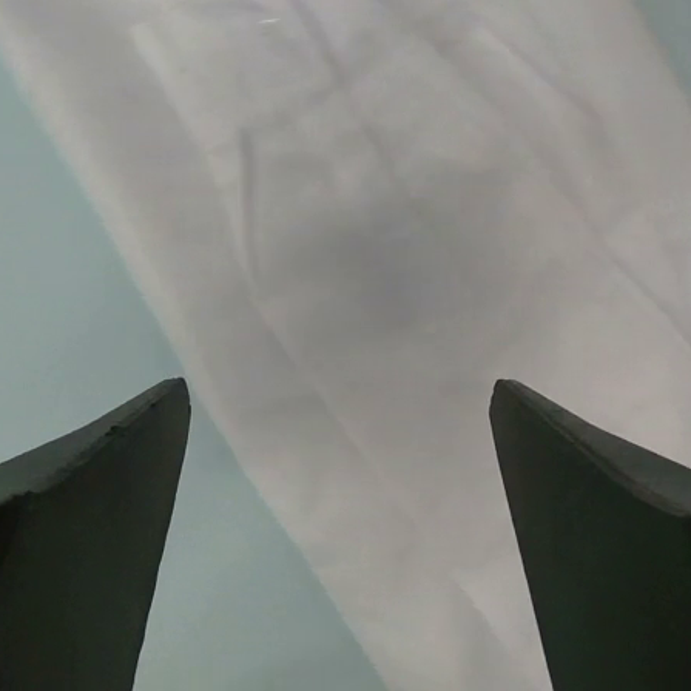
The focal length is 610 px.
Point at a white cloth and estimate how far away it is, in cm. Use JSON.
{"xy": [392, 181], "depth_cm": 27.3}
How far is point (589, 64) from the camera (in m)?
0.28
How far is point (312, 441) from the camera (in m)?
0.28
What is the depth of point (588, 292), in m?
0.29
